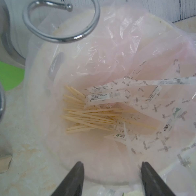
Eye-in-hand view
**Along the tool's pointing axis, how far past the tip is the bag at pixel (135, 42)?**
Approx. 12.5 centimeters

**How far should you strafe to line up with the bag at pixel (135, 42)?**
Right: 4.0 centimeters

